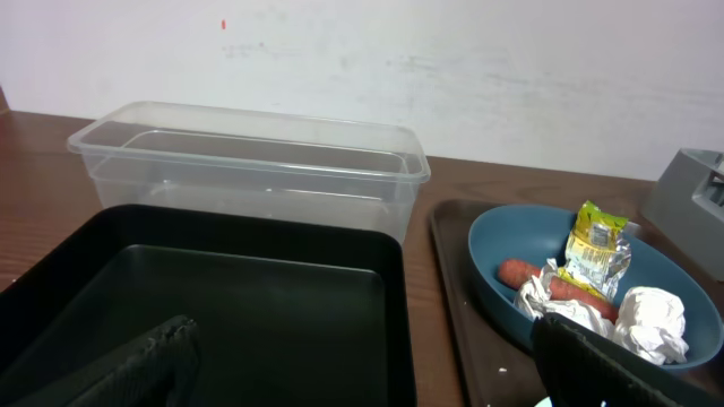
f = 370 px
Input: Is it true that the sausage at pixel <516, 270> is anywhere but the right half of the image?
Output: no
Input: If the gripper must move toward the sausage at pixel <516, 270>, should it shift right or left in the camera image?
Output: right
